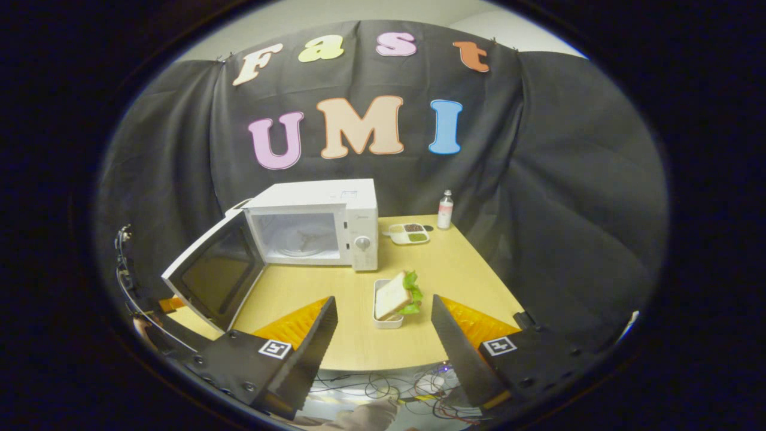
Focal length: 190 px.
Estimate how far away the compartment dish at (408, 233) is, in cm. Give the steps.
True size ≈ 16.7 cm
Opposite edges: (388, 235), (428, 232)
Apparent size = √((428 - 388)² + (235 - 232)²) = 40 px
Depth = focal length × true size / apparent size = 190 × 16.7 / 40 = 79.3 cm
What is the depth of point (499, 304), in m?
0.405
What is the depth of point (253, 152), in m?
0.706
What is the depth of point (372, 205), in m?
0.491
